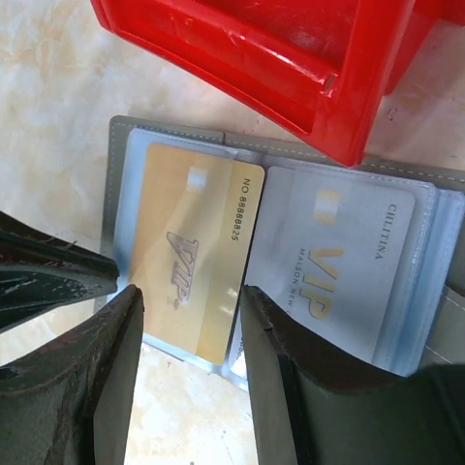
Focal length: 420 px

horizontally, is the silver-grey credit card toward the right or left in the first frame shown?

right

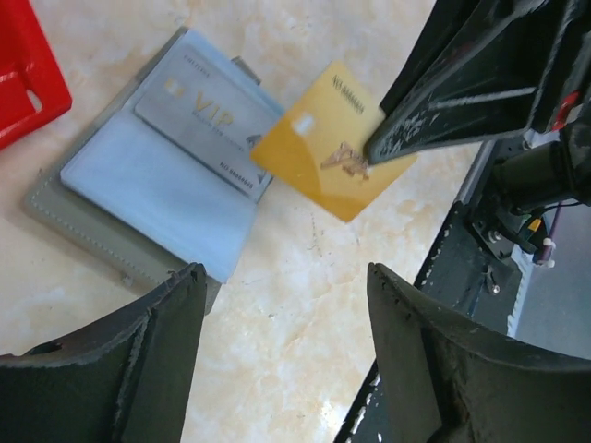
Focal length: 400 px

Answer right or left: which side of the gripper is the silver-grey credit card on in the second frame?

left

